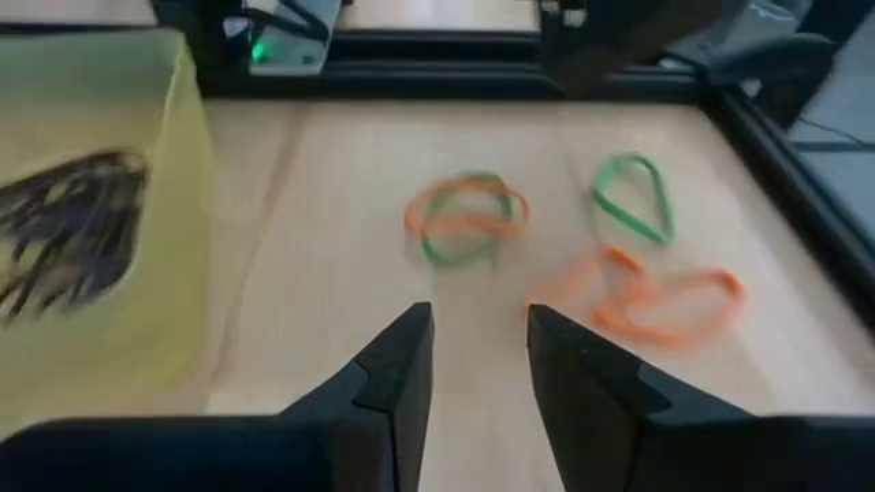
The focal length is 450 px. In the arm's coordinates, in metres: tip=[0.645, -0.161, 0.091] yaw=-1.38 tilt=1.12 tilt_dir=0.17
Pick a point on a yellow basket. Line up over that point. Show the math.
Yellow basket: at (99, 89)
Going straight down, the gripper lands at: (461, 447)
Error right in the picture ≈ -0.205 m
Error up in the picture ≈ 0.179 m
Picture right, in the arm's axes = (cos(yaw), sin(yaw)) = (cos(-1.38), sin(-1.38)) = (0.190, -0.982)
Picture up, in the arm's axes = (-sin(yaw), cos(yaw)) = (0.982, 0.190)
Move = error right × picture right + error up × picture up = -0.205 × (0.190, -0.982) + 0.179 × (0.982, 0.190) = (0.137, 0.235) m
New position = tip + move = (0.645, -0.161) + (0.137, 0.235) = (0.782, 0.074) m
Distance to move = √(0.137² + 0.235²) = 0.272 m
Lined up before moving (within 0.02 m)? 0.272 ≥ 0.02, so no
